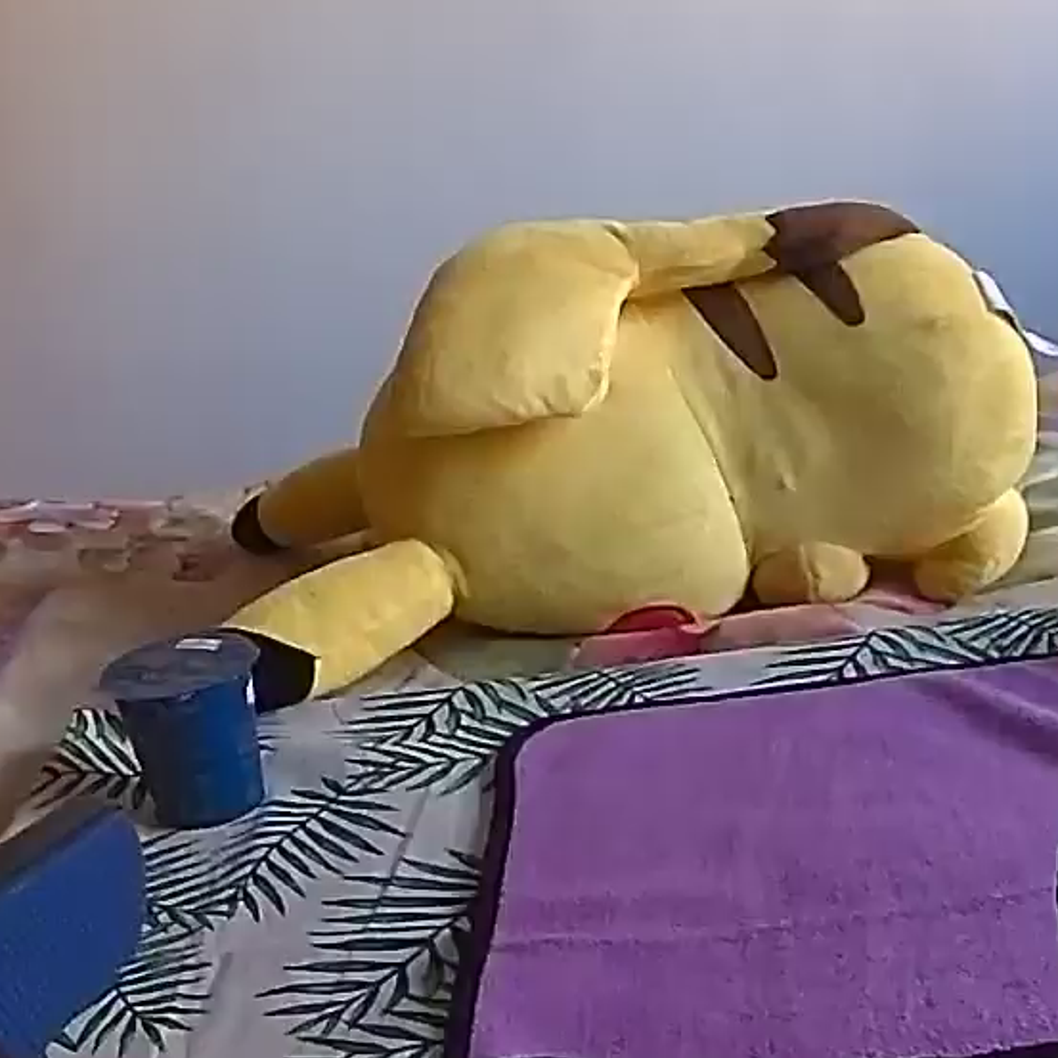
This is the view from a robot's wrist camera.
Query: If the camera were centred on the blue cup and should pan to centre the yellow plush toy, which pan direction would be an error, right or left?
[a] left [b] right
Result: [a]
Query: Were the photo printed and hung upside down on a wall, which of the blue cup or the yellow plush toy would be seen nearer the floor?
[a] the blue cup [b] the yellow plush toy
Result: [b]
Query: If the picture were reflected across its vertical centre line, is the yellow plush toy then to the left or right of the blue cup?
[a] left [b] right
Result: [a]
